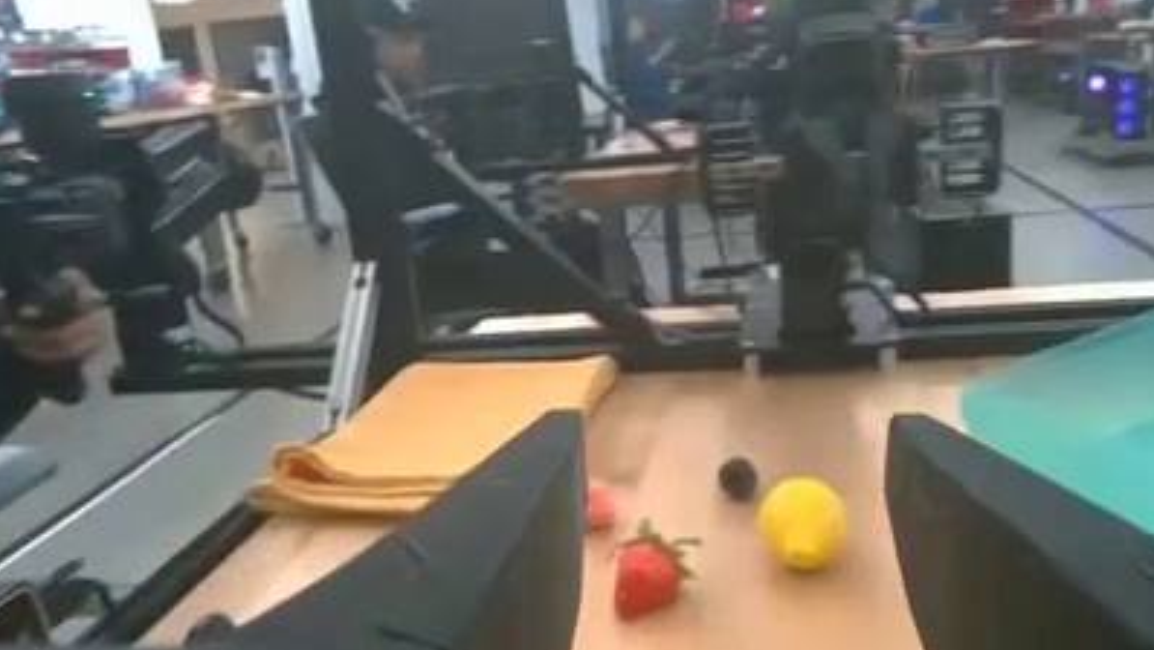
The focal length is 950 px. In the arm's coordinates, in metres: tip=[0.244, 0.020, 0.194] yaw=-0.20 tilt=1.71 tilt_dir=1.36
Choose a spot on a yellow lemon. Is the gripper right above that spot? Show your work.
Yellow lemon: at (798, 515)
Going straight down, the gripper lands: below the image
Error right in the image ≈ 0.042 m
Error up in the image ≈ 0.325 m
Image right, in the arm's axes = (cos(yaw), sin(yaw)) = (cos(-0.20), sin(-0.20)) = (0.980, -0.199)
Image up, in the arm's axes = (-sin(yaw), cos(yaw)) = (0.199, 0.980)
Move = error right × image right + error up × image up = 0.042 × (0.980, -0.199) + 0.325 × (0.199, 0.980) = (0.106, 0.310) m
Goal = tip + move = (0.244, 0.020) + (0.106, 0.310) = (0.350, 0.330) m
Length of the move = √(0.106² + 0.310²) = 0.328 m
Lined up (within 0.02 m)? 0.328 ≥ 0.02, so no
